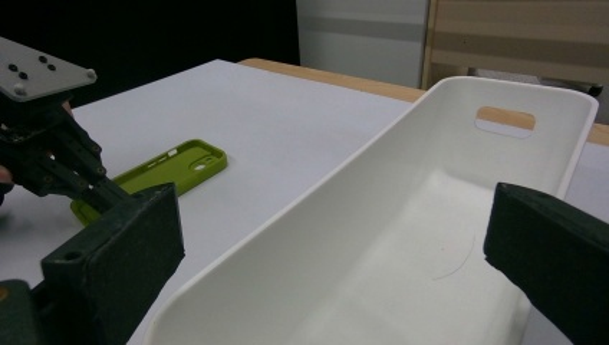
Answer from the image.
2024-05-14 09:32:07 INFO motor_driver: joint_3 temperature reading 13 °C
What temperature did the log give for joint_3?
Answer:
13 °C
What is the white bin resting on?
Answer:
The white bin is on the white table.
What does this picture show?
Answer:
A robot workspace with dark gripper fingers in the foreground and various items on a tabletop.
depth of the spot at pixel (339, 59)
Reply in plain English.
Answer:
In this image, the depth of the spot at pixel (339, 59) is roughly 171.0 cm.
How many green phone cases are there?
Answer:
One
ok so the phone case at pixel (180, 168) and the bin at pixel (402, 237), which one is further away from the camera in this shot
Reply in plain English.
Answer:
Of the phone case at pixel (180, 168) and the bin at pixel (402, 237), the more remote from the camera is the phone case.
